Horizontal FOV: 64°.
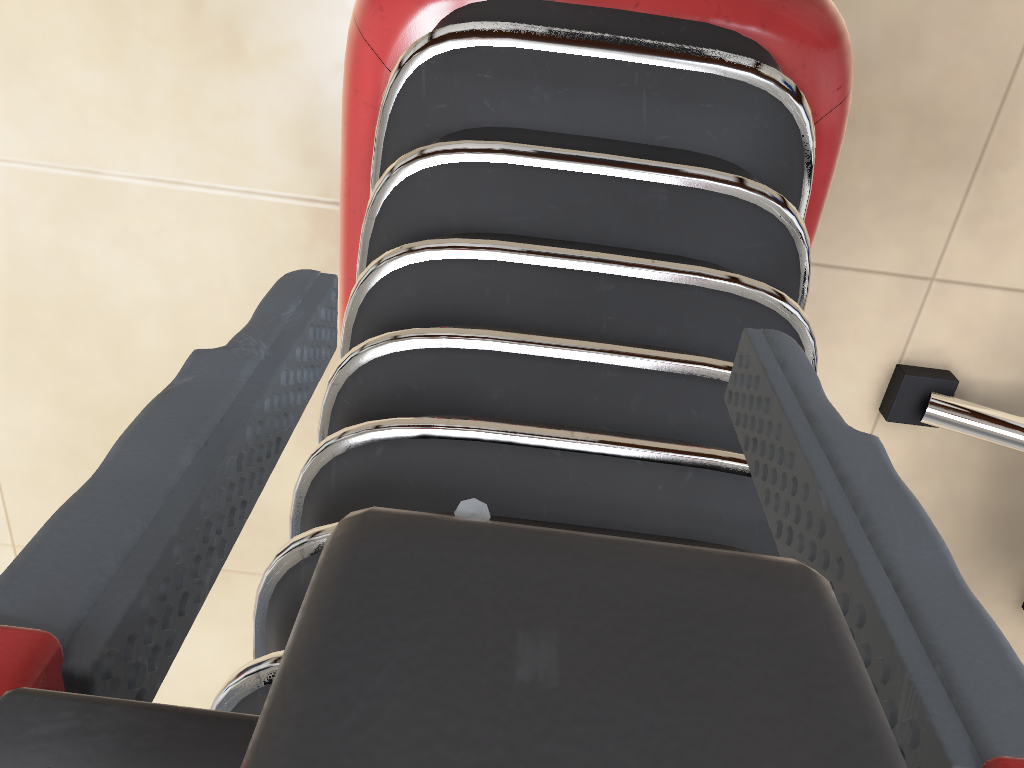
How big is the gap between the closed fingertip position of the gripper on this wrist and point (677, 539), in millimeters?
293

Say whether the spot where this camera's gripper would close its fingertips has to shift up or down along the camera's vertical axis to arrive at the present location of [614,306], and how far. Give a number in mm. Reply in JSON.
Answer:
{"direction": "up", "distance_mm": 42}

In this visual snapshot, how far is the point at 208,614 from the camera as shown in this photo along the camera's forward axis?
4.283ft

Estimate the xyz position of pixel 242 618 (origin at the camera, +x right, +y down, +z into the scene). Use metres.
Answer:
(-0.428, 0.372, 1.307)

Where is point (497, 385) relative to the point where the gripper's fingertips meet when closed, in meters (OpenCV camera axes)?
(-0.014, 0.010, 0.329)

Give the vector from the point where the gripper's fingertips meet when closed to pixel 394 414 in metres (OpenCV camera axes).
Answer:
(-0.076, 0.028, 0.329)

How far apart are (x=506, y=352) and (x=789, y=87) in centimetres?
32.6

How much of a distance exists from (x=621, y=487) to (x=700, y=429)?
80 millimetres

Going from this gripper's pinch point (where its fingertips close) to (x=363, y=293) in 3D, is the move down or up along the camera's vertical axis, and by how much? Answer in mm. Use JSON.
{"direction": "up", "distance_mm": 53}

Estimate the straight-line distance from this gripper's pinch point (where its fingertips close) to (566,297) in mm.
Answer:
385

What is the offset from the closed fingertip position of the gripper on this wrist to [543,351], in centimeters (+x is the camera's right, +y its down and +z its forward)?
(1.4, -1.0, 33.5)

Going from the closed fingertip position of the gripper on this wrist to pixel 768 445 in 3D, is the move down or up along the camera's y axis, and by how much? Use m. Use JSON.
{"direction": "down", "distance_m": 0.020}

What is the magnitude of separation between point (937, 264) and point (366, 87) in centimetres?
70.1

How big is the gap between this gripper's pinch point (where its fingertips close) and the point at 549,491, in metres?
0.283

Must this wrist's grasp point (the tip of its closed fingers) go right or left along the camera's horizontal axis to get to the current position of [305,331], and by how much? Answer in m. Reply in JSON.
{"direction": "left", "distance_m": 0.041}

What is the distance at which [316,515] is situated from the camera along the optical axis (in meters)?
0.463

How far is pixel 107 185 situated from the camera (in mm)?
971

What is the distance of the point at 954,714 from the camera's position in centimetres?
8.4

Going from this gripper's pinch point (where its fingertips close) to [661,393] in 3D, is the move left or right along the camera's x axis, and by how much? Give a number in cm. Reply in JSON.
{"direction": "right", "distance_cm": 8.6}

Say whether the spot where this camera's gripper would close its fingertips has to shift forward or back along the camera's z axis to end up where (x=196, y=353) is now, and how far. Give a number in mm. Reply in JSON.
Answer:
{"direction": "back", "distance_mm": 40}
